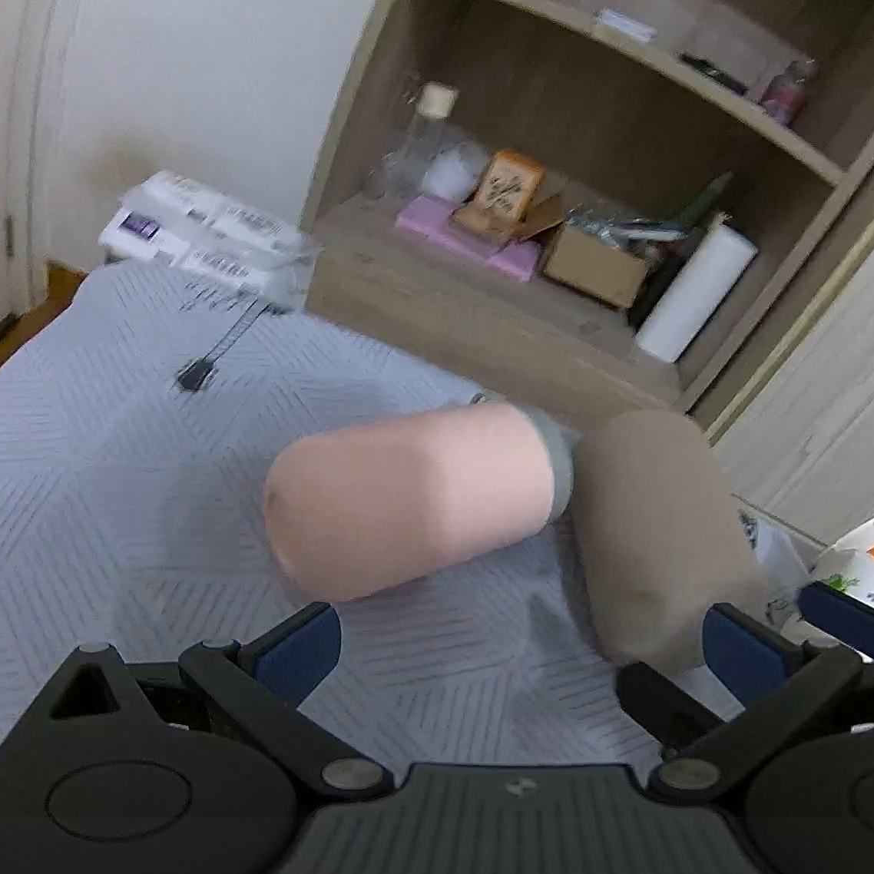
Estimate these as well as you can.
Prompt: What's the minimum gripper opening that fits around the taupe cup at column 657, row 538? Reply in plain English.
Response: It measures about 7.4 centimetres.

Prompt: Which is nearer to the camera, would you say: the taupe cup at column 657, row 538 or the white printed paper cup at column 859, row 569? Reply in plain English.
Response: Closer: the taupe cup

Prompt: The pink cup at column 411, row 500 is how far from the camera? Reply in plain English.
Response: It's 19.3 centimetres away.

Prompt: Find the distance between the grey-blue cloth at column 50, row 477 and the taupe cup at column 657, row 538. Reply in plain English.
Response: Approximately 24.9 centimetres.

